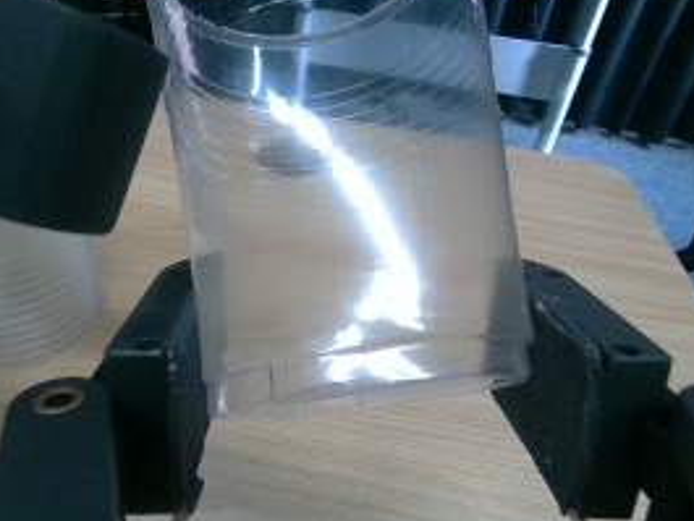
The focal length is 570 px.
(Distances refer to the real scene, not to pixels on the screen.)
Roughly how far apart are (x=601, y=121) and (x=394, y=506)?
2.20 m

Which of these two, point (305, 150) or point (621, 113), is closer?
point (305, 150)

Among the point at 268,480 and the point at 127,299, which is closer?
the point at 268,480

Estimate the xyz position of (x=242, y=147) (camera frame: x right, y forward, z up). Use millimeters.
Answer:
(-14, 77, 15)

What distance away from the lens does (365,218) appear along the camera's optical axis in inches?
2.81

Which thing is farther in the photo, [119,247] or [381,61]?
[119,247]

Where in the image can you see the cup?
(336,197)

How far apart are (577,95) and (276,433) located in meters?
2.15

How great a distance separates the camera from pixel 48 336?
0.720 feet

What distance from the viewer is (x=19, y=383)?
21.2cm

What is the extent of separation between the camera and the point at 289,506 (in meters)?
0.19

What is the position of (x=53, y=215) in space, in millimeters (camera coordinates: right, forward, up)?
(-32, 59, 5)

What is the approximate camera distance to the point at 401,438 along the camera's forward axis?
0.22 meters

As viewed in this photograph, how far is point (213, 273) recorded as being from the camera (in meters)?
0.08

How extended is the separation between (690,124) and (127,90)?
7.776ft

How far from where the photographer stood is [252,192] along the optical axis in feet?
0.25

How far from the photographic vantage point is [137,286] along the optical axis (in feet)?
0.88

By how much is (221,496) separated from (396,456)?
67 mm
